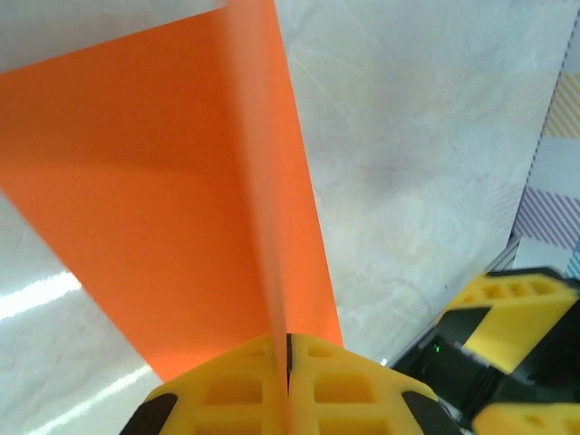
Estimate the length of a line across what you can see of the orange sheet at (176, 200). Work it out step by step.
Physical size: about 12.9 cm
Edge pixels: (36, 229), (308, 174)
Apparent size = sqrt((308 - 36)^2 + (229 - 174)^2) = 278 px
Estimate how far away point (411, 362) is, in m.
0.420
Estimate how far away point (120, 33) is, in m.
0.116
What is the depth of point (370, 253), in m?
0.279
